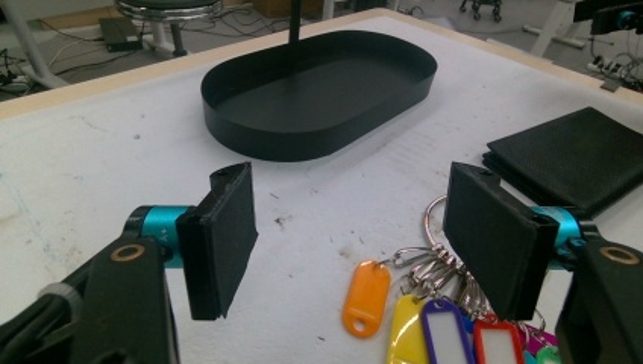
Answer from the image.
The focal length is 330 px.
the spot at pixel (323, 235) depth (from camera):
23 cm
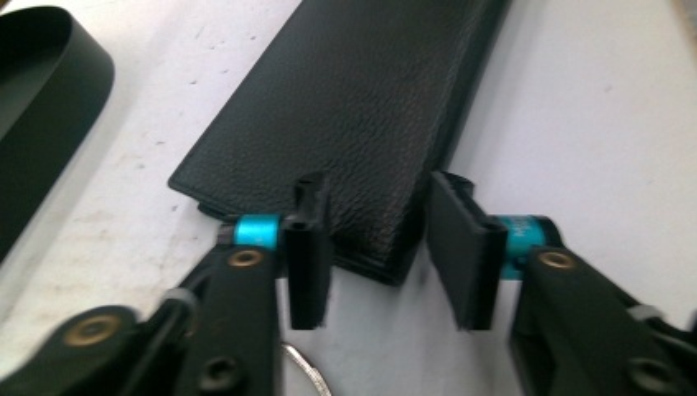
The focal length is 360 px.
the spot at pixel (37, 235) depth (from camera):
17 cm
